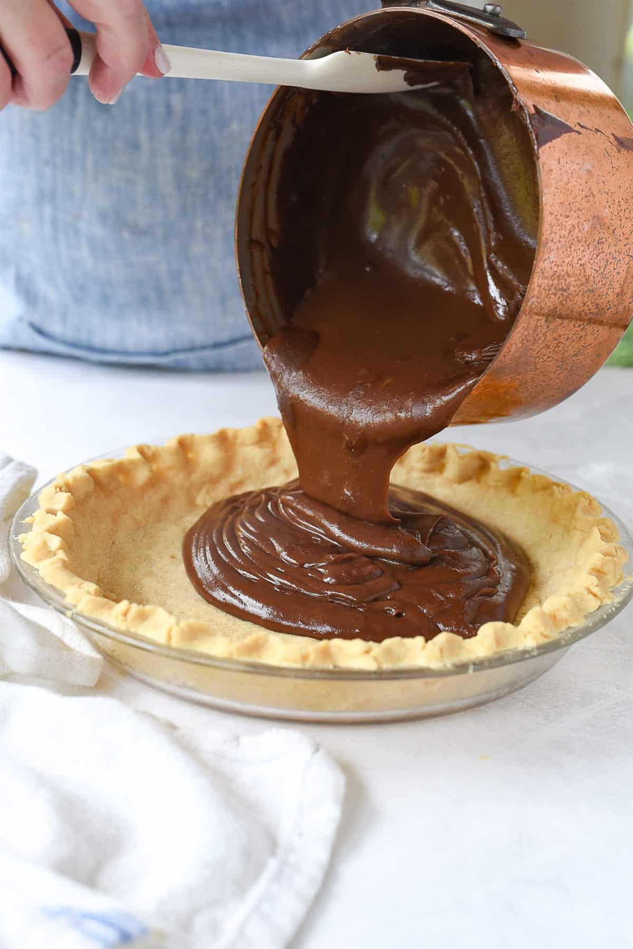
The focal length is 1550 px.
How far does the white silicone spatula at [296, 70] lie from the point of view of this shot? About 65.0 cm.
